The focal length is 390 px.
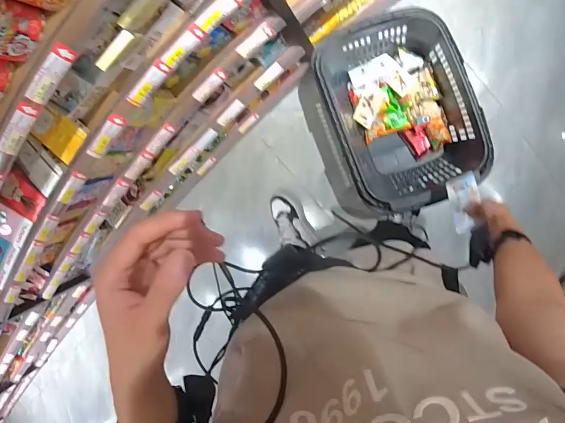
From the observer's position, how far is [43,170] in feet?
2.315

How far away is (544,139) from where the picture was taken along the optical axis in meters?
1.284

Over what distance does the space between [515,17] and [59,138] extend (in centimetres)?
162.8

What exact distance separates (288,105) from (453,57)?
684mm

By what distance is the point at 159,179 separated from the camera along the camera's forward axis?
1.245m

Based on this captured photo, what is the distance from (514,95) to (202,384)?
4.941 feet

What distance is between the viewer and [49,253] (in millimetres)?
1034

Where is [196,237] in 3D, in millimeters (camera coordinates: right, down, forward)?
(-63, 19, 276)

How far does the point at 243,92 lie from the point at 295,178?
1.478 feet

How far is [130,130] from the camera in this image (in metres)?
0.853

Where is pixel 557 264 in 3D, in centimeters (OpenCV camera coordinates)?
(111.5, 22.6, 127.3)

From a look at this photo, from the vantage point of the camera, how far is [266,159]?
1.460m

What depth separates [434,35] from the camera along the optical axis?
938 mm

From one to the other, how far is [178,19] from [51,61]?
26.4cm

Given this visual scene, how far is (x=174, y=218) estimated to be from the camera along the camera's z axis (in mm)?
249

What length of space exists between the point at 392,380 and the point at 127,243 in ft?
0.708

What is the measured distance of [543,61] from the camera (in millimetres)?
1217

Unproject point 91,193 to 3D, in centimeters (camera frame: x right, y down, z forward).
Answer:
(-50.5, -4.4, 92.4)
